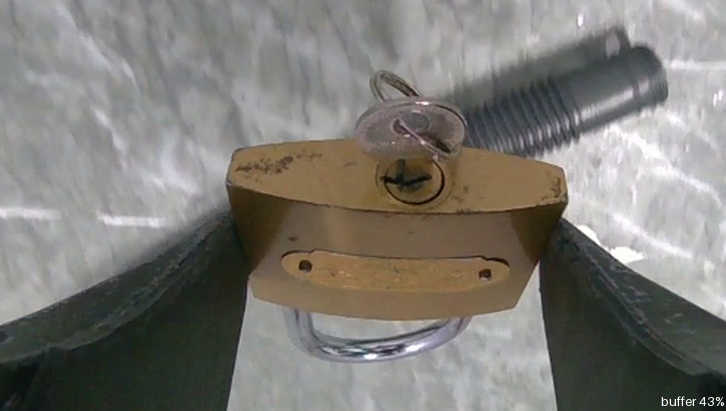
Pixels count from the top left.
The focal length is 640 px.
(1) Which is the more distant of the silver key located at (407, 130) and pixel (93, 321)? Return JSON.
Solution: {"value": "silver key located at (407, 130)"}
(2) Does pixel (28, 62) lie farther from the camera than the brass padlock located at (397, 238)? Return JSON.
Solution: {"value": true}
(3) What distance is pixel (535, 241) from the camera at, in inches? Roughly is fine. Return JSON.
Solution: {"value_in": 5}
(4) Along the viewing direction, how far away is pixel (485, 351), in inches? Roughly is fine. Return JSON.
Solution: {"value_in": 11}
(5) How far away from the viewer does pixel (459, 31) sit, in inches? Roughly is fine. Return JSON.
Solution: {"value_in": 8}
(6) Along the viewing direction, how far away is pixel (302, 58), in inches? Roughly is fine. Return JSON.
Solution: {"value_in": 9}
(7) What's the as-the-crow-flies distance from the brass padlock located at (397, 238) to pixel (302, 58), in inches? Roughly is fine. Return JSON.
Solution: {"value_in": 4}
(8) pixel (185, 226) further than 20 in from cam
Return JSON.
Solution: {"value": false}
